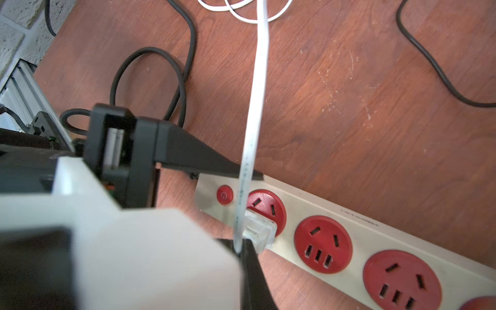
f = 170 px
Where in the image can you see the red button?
x=225, y=195
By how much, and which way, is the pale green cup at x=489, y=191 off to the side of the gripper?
not in this picture
